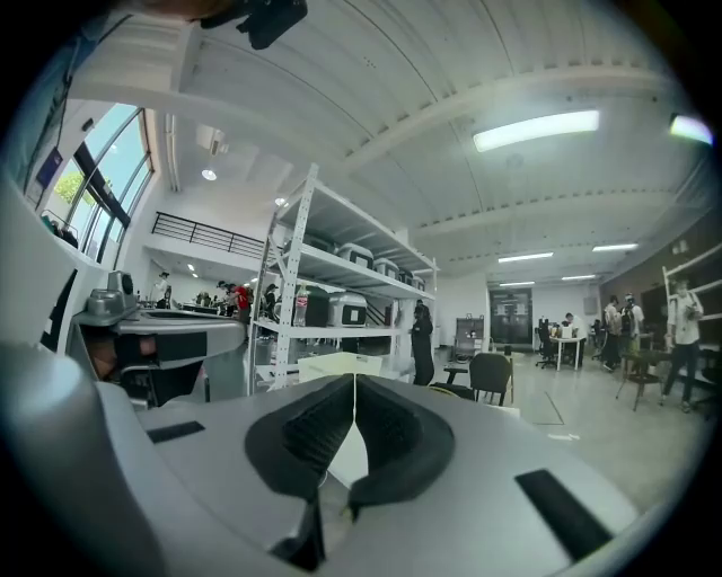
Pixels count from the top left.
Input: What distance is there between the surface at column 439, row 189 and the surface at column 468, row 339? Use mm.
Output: 4329
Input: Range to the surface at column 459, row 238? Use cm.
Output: 316.9
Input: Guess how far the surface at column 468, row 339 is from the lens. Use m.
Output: 4.434
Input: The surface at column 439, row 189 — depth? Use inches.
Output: 79.2
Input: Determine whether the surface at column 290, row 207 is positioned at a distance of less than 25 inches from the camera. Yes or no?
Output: no
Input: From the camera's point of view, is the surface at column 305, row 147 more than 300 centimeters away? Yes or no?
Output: no
